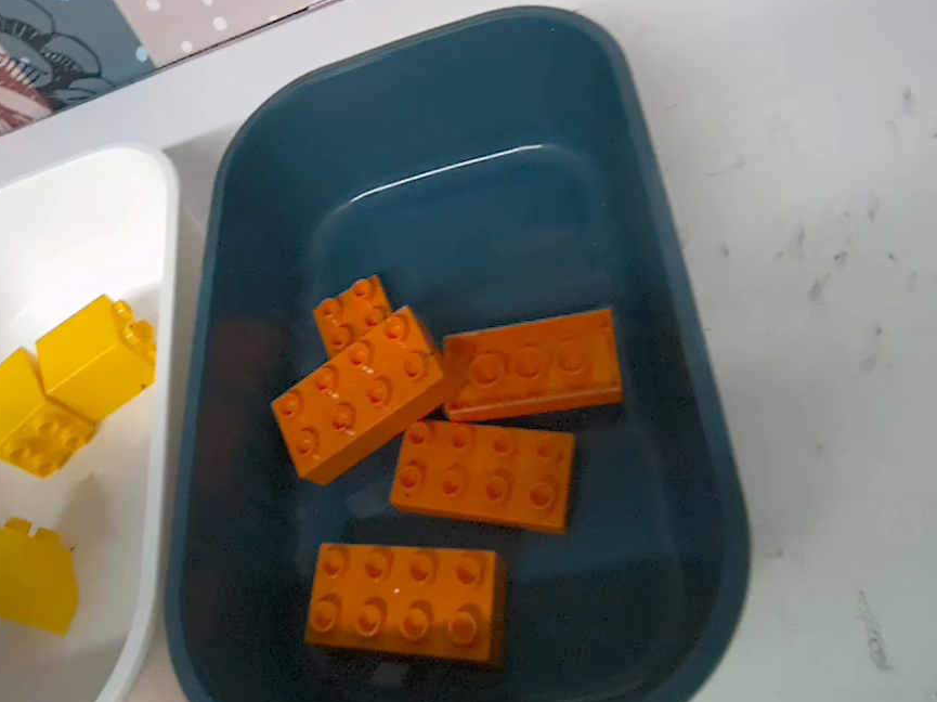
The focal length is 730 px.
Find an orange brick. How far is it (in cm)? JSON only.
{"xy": [391, 599], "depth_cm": 23.9}
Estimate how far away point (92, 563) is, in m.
0.306
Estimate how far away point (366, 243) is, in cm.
33.6
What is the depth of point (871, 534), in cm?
22.4
